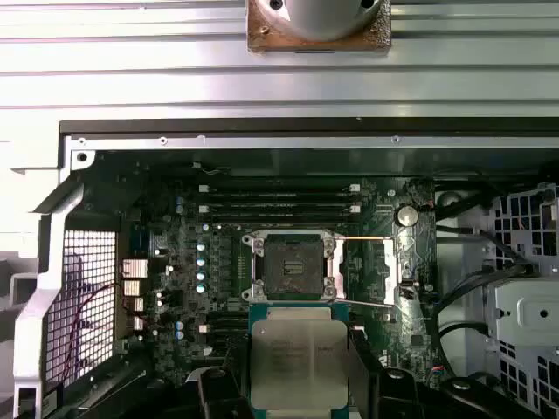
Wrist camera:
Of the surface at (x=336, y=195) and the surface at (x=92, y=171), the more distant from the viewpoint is the surface at (x=336, y=195).
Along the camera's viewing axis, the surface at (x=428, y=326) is 13.4 in out.
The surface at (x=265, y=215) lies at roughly 13.8 in from the camera.
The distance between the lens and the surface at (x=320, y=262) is 13.5 in.
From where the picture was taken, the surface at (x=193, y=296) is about 13.6 in away.
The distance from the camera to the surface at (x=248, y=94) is 14.9 in.
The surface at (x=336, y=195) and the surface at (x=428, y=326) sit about 6.2 in from each other.
